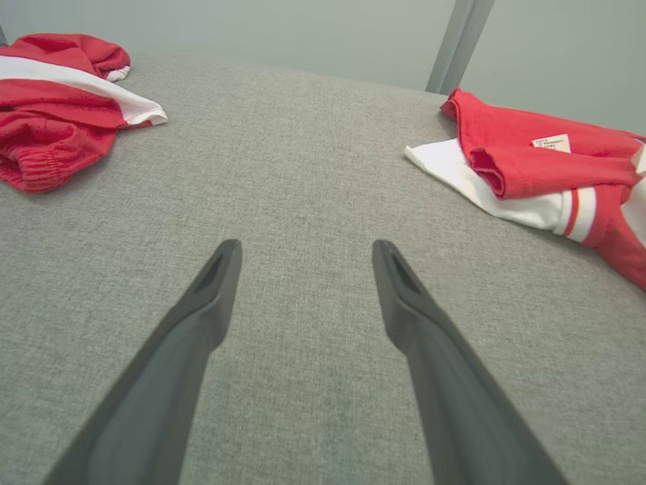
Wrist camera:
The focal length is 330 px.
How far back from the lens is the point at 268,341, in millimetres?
148 millimetres.
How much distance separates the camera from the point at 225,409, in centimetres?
13 centimetres.
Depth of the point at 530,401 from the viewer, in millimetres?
151 millimetres.
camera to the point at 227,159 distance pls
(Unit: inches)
9 inches.
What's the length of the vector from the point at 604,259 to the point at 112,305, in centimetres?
28 centimetres.
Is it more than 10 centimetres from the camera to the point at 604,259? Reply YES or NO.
YES.
